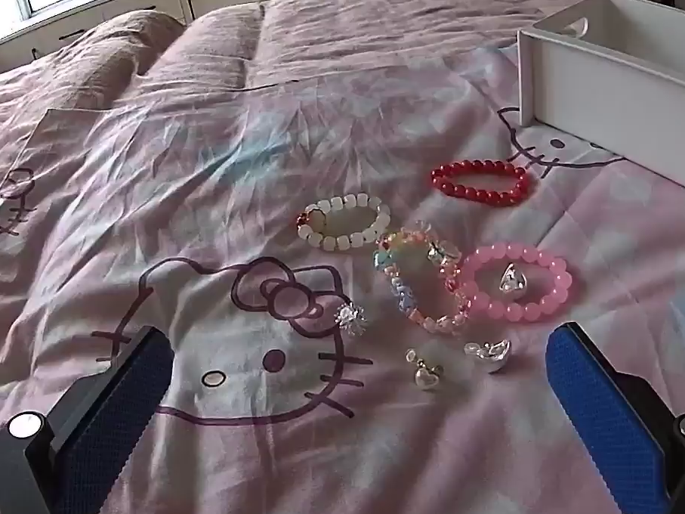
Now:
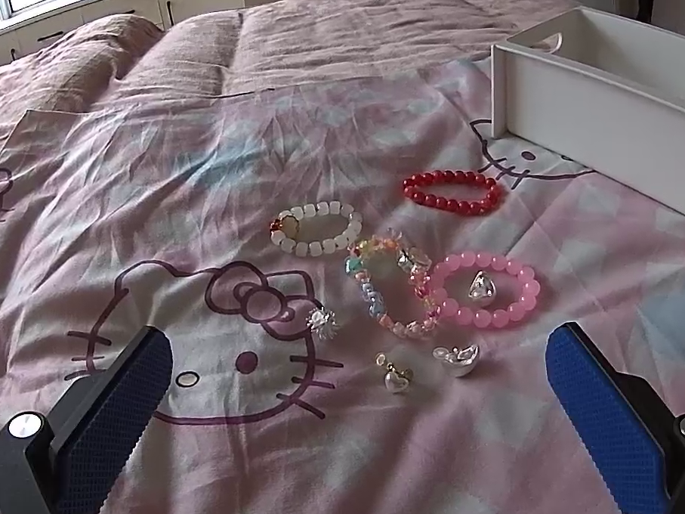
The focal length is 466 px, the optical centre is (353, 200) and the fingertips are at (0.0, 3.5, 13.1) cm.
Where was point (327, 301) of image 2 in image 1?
[356, 296]
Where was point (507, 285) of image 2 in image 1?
[539, 277]
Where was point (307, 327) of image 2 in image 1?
[336, 324]
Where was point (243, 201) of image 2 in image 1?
[269, 195]
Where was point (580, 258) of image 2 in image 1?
[612, 249]
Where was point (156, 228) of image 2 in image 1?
[181, 225]
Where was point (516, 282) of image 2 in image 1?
[547, 274]
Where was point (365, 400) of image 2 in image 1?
[394, 397]
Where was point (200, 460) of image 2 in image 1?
[226, 461]
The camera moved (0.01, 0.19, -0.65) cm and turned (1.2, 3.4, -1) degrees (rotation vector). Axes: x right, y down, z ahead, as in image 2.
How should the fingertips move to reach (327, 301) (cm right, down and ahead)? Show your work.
In image 1: (356, 296)
Lens distortion: small
With the camera's turn undone = (356, 296) rotated by (-1.2, -3.4, 1) degrees = (327, 306)
Parallax in y = 306 − 301 = 5 px, too small to triangulate
Depth ≈ 29.8 cm
Right of the camera = (x − centre x) × depth / focal length = (327 − 353) × 29.8 / 466 = -1.7 cm
Down from the camera = (y − centre y) × depth / focal length = (301 − 200) × 29.8 / 466 = 6.5 cm
From the fingertips = (right, down, depth) − fingertips = (-1.7, 6.5, 29.8) − (0.0, 3.5, 13.1) = (-1.7, 3.0, 16.7) cm
Is that point where the fingertips would close? no
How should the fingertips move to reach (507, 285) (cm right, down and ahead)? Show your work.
In image 1: (539, 277)
Lens distortion: small
With the camera's turn undone = (539, 277) rotated by (-1.2, -3.4, 1) degrees = (507, 288)
Parallax in y = 288 − 285 = 3 px, too small to triangulate
Depth ≈ 30.9 cm
Right of the camera ≈ 10.8 cm
Down from the camera ≈ 5.9 cm
From the fingertips = (right, down, depth) − fingertips = (10.8, 5.9, 30.9) − (0.0, 3.5, 13.1) = (10.8, 2.4, 17.8) cm
Is that point where the fingertips would close? no
